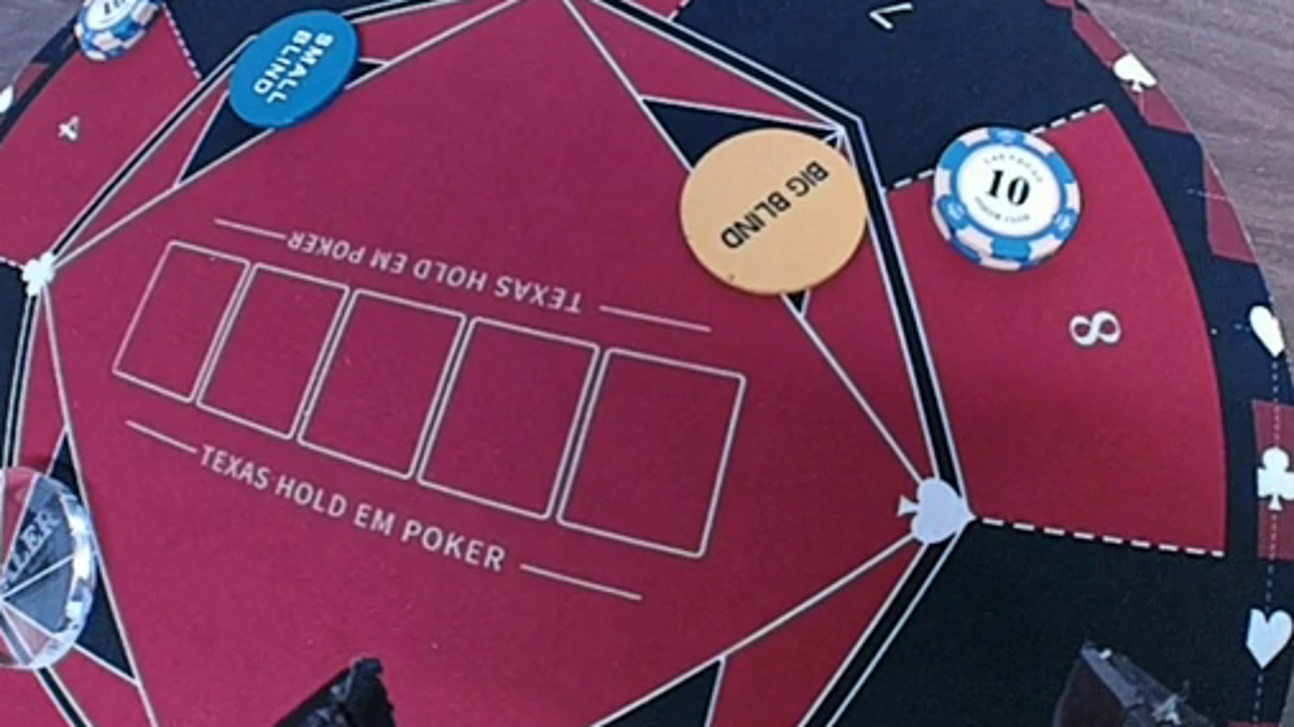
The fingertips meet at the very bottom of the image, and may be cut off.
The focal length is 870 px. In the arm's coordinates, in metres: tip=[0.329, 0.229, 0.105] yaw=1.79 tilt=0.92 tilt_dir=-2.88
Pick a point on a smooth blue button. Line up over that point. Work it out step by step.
Smooth blue button: at (294, 67)
Spot straight below the gripper: (759, 709)
Error right in the image ≈ -0.147 m
Error up in the image ≈ 0.186 m
Image right, in the arm's axes = (cos(yaw), sin(yaw)) = (cos(1.79), sin(1.79)) = (-0.217, 0.976)
Image up, in the arm's axes = (-sin(yaw), cos(yaw)) = (-0.976, -0.217)
Move = error right × image right + error up × image up = -0.147 × (-0.217, 0.976) + 0.186 × (-0.976, -0.217) = (-0.150, -0.184) m
Goal = tip + move = (0.329, 0.229) + (-0.150, -0.184) = (0.179, 0.045) m
Length of the move = √((-0.150)² + (-0.184)²) = 0.237 m
Lined up before moving (within 0.02 m)? 0.237 ≥ 0.02, so no
